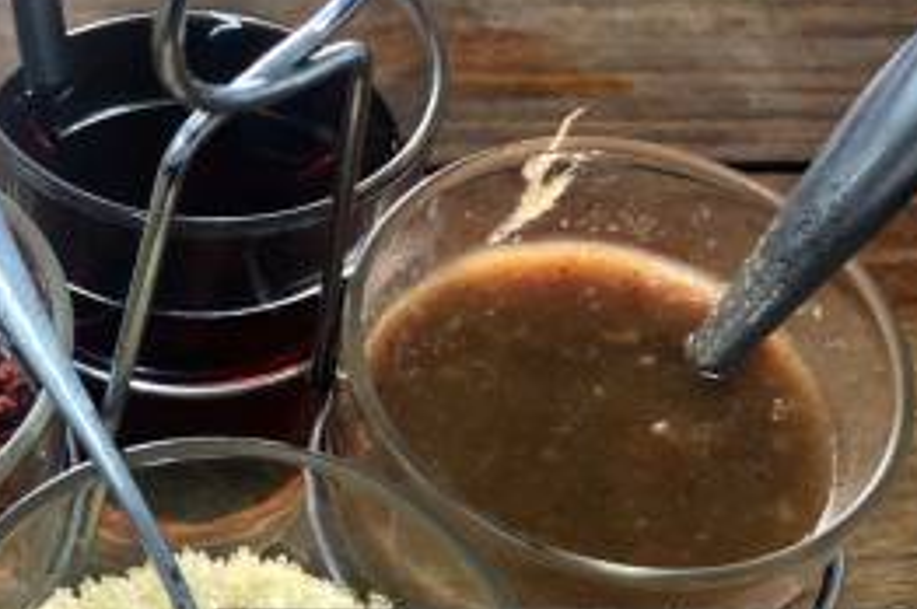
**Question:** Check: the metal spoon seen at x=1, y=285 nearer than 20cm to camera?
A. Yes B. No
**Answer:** B

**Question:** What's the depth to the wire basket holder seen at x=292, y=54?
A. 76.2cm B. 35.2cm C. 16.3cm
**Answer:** B

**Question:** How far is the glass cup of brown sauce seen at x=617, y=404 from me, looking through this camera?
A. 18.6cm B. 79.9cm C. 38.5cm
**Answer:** C

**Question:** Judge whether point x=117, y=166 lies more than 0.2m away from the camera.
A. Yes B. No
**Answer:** A

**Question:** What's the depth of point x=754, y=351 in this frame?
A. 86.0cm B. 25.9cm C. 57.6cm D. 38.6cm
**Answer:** D

